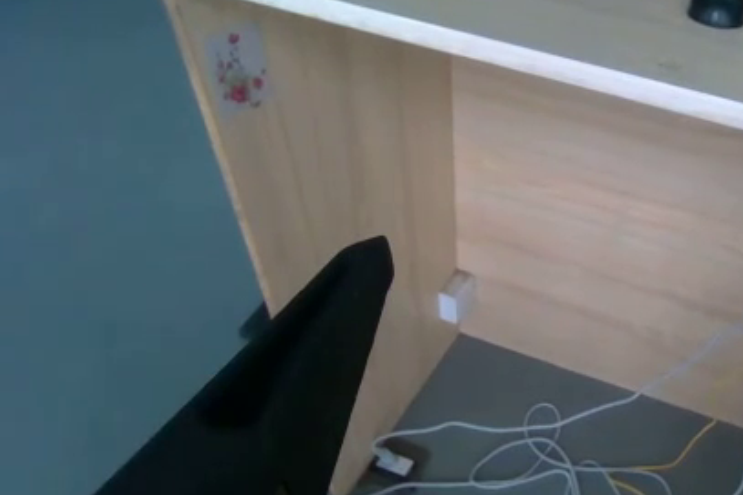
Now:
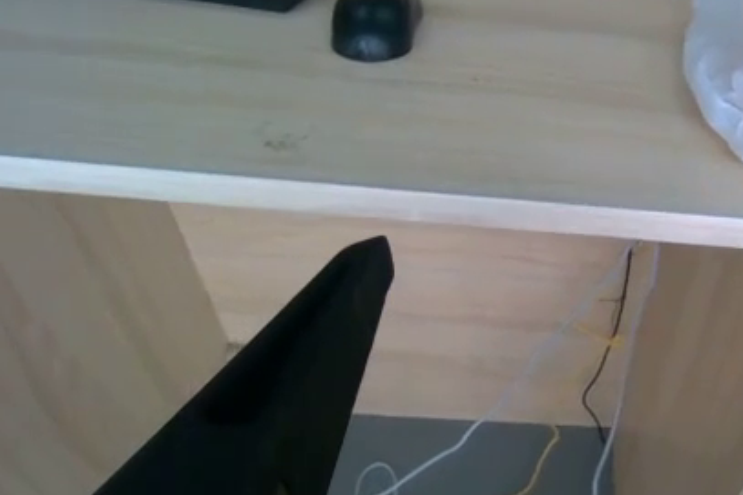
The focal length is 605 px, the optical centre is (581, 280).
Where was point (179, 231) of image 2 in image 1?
[454, 165]
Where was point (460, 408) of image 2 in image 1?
[625, 376]
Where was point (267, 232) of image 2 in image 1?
[521, 179]
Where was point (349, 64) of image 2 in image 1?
[701, 27]
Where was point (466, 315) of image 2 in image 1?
[660, 288]
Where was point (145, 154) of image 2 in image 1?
[587, 57]
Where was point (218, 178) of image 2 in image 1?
[634, 79]
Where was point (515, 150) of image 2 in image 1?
out of view
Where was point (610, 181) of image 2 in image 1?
out of view
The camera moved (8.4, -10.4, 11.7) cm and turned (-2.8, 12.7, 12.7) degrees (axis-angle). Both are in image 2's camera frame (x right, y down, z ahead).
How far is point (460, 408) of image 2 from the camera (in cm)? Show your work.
Same point in image 1: (625, 376)
Lens distortion: small
With the camera's turn undone = (625, 376) rotated by (2.8, -12.7, -12.7) degrees = (508, 349)
Parallax in y = 349 - 408 = -59 px
Pixels from centre = 349 - 280 = 69 px
Depth = (focal length * move down - pixels from centre * move ahead) / parallax = (605 * (-10.4) - 69 * 11.7) / (-59) = (-6292 - 807.3) / (-59) = -7099.3 / (-59) = 120.3 cm
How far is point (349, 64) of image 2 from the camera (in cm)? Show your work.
Same point in image 1: (701, 27)
Lens distortion: small
With the camera's turn undone = (701, 27) rotated by (2.8, -12.7, -12.7) degrees = (505, -12)
Parallax in x = 505 - 349 = 156 px
Pixels from centre = 505 - 581 = -76 px
Depth = (focal length * move right - pixels from centre * move ahead) / parallax = (605 * 8.4 - (-76) * 11.7) / 156 = (5082 - (-889.2)) / 156 = 5971.2 / 156 = 38.3 cm
